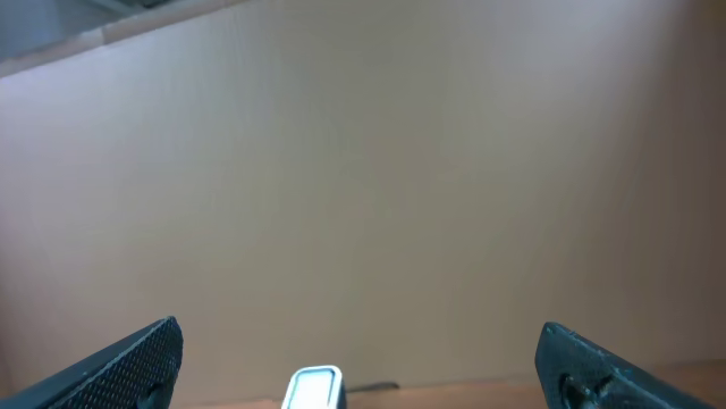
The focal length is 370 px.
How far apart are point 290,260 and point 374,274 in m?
0.159

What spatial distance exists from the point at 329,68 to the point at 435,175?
25.7 cm

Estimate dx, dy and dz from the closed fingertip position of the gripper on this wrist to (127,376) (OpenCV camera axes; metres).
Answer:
(-0.046, 0.000, -0.022)

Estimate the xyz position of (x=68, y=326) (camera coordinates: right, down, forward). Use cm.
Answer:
(-64.6, 27.3, 80.8)

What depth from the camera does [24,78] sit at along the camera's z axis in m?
0.763

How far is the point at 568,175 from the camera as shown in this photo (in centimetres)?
57.8

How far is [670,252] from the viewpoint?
1.842 ft

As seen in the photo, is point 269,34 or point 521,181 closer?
point 521,181

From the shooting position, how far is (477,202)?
609 millimetres

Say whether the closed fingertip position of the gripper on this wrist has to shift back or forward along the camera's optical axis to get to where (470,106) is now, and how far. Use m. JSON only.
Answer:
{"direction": "forward", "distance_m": 0.500}

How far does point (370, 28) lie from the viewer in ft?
2.009

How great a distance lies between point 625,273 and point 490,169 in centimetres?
26.6

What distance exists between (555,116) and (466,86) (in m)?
0.144

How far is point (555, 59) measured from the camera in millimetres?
563

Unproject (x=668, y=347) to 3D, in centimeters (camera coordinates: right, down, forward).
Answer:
(48.8, 22.7, 57.5)

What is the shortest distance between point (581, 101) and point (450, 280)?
0.349 meters

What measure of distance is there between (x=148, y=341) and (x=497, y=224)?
1.948 ft

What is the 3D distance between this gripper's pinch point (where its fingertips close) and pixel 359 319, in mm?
604

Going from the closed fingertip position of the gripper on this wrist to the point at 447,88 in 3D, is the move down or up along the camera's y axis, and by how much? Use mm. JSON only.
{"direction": "up", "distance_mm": 222}

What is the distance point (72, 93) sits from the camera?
2.436 ft

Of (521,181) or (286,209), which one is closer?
(521,181)

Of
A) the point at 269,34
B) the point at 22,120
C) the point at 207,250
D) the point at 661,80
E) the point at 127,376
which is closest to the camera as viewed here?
the point at 127,376

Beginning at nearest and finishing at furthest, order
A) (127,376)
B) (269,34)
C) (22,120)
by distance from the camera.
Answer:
(127,376) < (269,34) < (22,120)

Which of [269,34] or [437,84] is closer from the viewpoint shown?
[437,84]

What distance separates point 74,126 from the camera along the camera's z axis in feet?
2.458

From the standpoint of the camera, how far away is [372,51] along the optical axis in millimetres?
616

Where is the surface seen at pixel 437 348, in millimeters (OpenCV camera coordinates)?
(137, 256, 648)
